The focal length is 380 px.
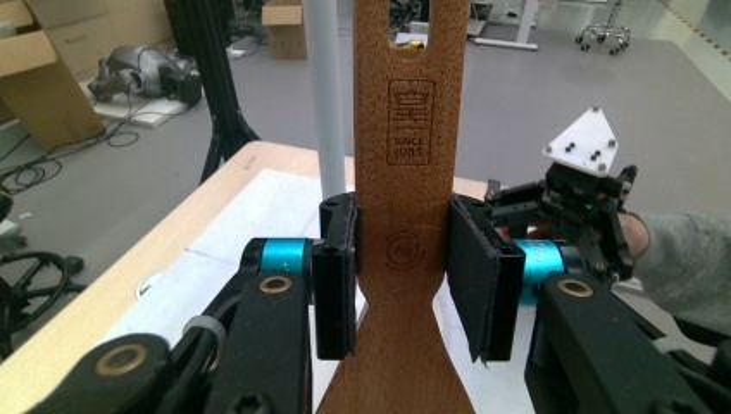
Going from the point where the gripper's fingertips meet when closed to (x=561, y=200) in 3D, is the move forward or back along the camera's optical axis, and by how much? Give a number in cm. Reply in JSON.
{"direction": "forward", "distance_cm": 23.2}

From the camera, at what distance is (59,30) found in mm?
2146

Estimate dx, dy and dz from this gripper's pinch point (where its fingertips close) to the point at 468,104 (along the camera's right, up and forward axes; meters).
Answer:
(0.582, 0.601, 2.048)

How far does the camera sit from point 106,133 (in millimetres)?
1945

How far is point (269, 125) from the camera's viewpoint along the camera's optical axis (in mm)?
1968

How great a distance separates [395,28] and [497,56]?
95.0cm

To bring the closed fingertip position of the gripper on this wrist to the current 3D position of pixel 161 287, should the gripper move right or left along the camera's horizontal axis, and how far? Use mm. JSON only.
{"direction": "left", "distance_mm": 250}

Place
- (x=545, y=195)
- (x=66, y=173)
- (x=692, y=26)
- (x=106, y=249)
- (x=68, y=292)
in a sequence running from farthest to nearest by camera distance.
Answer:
(x=692, y=26) > (x=66, y=173) > (x=106, y=249) > (x=68, y=292) > (x=545, y=195)

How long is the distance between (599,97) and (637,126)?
0.371 meters

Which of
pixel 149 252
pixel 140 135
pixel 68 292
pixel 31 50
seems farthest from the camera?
pixel 140 135

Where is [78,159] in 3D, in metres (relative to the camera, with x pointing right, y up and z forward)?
(-1.363, 0.225, 1.760)

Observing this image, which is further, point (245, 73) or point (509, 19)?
point (509, 19)

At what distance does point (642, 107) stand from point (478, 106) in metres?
0.940

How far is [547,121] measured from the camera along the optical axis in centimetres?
199.5

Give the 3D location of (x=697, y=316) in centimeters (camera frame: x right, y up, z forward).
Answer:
(32.6, -10.7, 36.5)

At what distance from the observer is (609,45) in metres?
2.924

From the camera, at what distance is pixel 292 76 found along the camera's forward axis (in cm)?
248.0

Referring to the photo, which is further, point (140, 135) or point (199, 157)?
point (140, 135)

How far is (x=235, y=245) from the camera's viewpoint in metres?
0.491

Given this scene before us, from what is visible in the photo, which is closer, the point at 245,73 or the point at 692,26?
the point at 245,73

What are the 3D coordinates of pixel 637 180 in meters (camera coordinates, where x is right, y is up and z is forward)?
(1.169, 0.116, 1.599)

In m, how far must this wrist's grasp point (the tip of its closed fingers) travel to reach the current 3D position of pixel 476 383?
0.306

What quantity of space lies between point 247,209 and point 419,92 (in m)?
0.494

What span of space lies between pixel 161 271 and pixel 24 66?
167.8 centimetres

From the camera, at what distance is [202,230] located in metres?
0.536

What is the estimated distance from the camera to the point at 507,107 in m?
2.118

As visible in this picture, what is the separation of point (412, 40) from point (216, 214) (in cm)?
261.0
